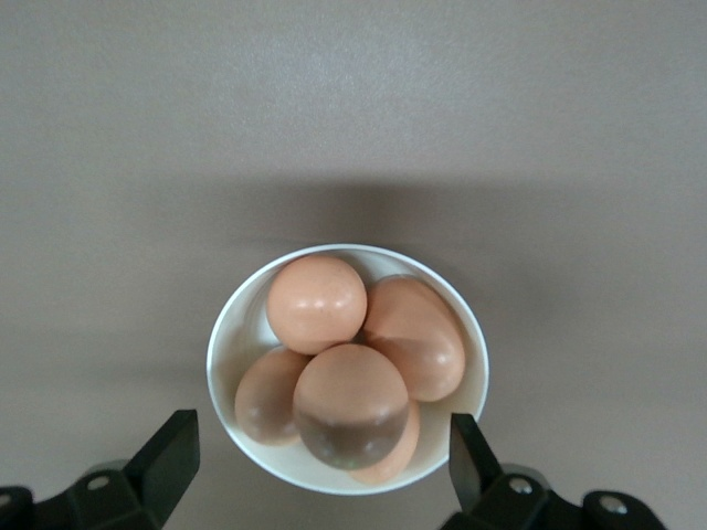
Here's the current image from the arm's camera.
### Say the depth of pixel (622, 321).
231 millimetres

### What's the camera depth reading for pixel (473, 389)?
192 millimetres

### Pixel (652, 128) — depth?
202 millimetres

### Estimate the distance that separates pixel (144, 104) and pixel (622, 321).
270 millimetres

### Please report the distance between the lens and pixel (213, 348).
189 millimetres

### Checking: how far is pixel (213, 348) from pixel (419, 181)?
124 millimetres

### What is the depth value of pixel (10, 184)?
214 millimetres

